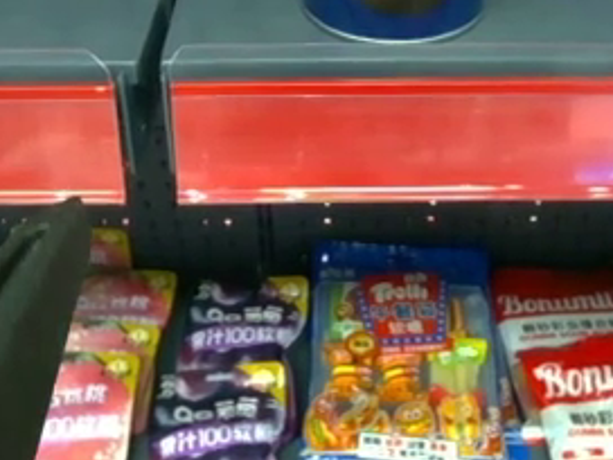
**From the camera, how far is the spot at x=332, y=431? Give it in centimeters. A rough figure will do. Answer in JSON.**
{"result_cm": 55}

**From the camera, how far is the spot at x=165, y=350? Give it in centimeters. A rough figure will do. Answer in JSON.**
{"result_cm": 63}

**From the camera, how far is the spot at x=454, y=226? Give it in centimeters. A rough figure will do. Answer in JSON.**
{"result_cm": 69}

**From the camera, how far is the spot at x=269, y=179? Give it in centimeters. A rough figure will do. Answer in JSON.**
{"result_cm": 29}

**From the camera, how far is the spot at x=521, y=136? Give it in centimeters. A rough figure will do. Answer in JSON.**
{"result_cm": 28}

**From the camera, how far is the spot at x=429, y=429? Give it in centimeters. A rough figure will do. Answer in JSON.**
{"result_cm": 55}

